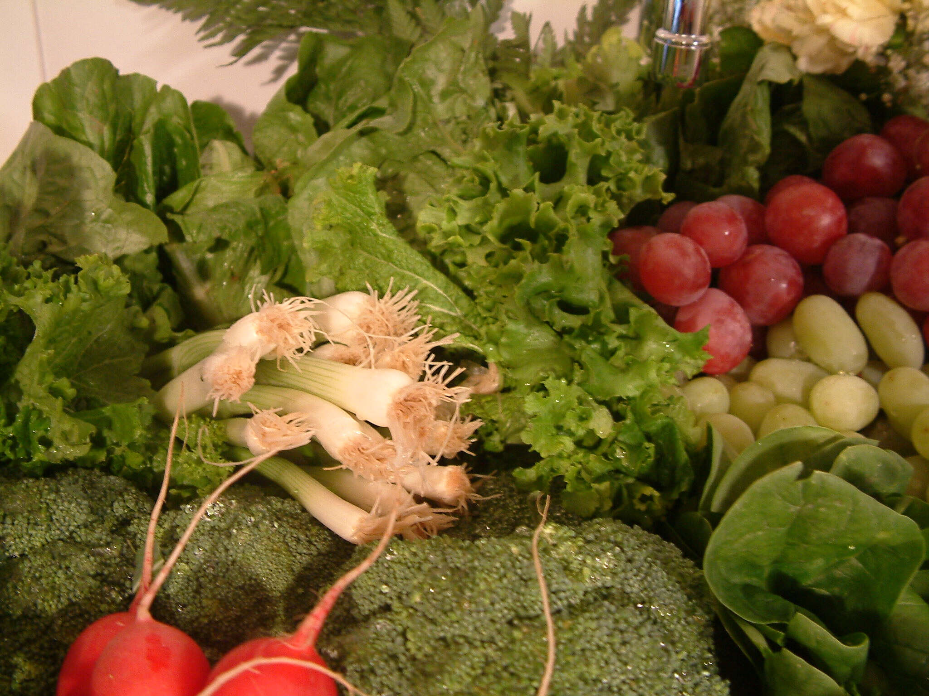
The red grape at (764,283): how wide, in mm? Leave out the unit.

24

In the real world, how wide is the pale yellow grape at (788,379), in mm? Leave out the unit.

14

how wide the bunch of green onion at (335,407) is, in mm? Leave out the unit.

71

